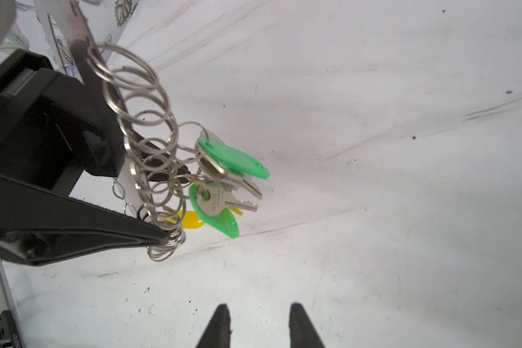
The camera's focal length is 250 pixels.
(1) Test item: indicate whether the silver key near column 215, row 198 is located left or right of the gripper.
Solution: left
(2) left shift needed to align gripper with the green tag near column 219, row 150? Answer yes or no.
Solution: yes
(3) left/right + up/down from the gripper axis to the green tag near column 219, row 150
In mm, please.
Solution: 18 mm to the left, then 39 mm up
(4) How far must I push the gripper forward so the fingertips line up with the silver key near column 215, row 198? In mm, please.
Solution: roughly 54 mm
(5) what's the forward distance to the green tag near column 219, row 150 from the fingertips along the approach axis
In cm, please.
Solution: roughly 6.4 cm
